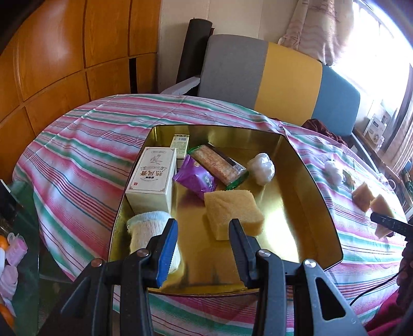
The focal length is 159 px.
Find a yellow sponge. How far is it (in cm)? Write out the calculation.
Pixel: (232, 211)
Endpoints: (206, 217), (260, 210)
Span in pixels = √((260 - 206)² + (217 - 210)²) = 54 px
Real span ≈ 6.7 cm
Distance = focal length × real span / span in pixels = 159 × 6.7 / 54 = 19.7 cm
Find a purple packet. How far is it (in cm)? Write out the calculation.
Pixel: (196, 178)
Endpoints: (189, 189), (204, 168)
Span in pixels = √((204 - 189)² + (189 - 168)²) = 26 px
Real span ≈ 3.8 cm
Distance = focal length × real span / span in pixels = 159 × 3.8 / 26 = 23.2 cm
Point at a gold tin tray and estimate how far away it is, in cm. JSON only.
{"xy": [309, 207], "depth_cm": 22.1}
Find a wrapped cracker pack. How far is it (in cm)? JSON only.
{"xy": [220, 165], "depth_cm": 26.8}
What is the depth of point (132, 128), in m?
0.366
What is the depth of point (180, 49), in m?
0.972
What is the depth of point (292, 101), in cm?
77.4
